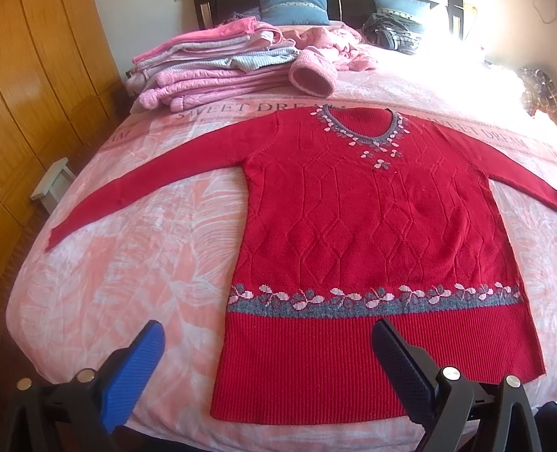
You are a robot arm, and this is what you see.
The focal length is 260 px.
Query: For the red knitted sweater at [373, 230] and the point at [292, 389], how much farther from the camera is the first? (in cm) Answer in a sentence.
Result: I'd say 10.5 centimetres.
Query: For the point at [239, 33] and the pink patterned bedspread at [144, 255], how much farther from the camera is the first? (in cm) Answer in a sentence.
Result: I'd say 20.2 centimetres.
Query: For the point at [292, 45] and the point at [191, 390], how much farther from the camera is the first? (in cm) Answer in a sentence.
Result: I'd say 38.7 centimetres.
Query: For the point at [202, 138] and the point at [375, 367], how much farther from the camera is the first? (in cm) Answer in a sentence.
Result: I'd say 27.0 centimetres.
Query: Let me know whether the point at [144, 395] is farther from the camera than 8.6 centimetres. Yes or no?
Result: Yes
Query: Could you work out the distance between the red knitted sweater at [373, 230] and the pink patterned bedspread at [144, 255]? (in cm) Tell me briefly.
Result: Roughly 29.9 centimetres.
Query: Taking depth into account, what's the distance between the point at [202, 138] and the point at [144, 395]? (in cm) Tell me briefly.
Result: Straight line: 44.5 centimetres.
